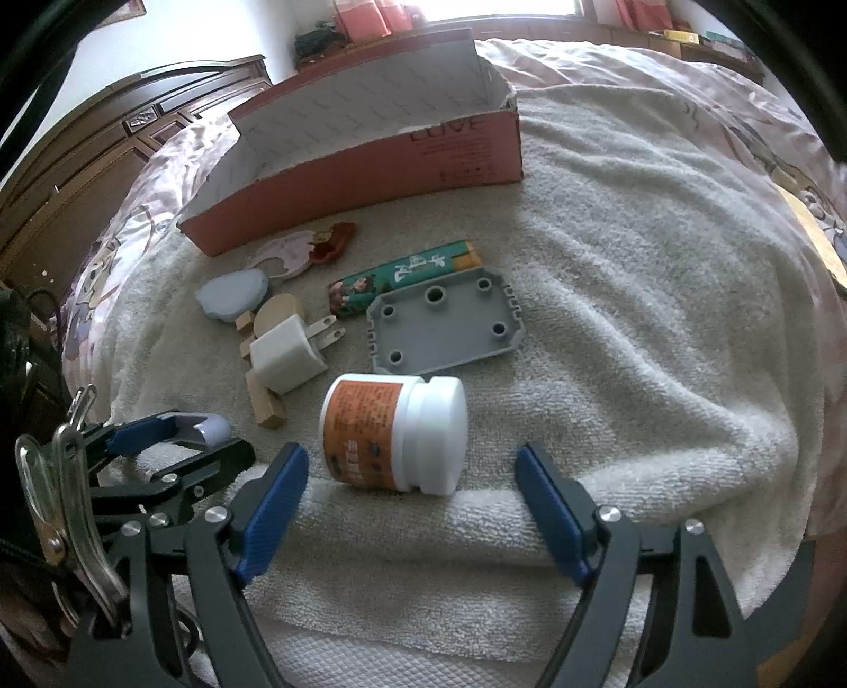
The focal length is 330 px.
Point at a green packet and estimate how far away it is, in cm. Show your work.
Pixel: (351, 295)
Edges: (329, 304), (472, 247)
Size in pixels = sqrt((472 - 329)**2 + (304 - 247)**2) = 154 px
Real size ~ 7.7 cm
Depth = focal length * real size / size in pixels = 330 * 7.7 / 154 = 16.5 cm
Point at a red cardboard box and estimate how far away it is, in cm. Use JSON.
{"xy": [413, 115], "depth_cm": 26.1}
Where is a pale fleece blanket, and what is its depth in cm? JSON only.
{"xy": [663, 273], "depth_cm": 12.3}
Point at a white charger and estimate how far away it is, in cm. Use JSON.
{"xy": [286, 356], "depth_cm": 13.6}
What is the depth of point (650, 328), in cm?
11.5
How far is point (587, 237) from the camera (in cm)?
14.5
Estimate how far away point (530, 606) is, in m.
0.082
